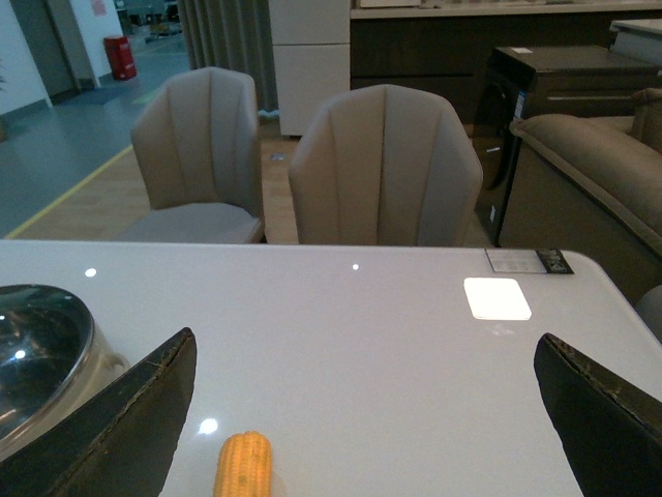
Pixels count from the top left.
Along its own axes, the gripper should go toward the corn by 88mm to the left and 283mm down.
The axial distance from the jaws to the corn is 153mm.
